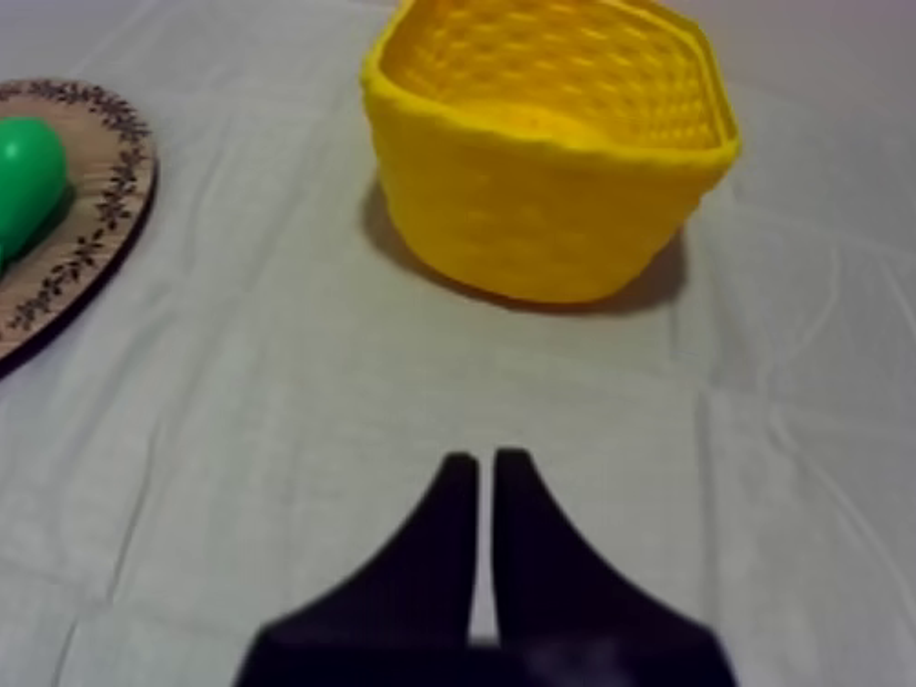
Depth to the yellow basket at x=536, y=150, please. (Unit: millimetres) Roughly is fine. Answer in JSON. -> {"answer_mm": 281}
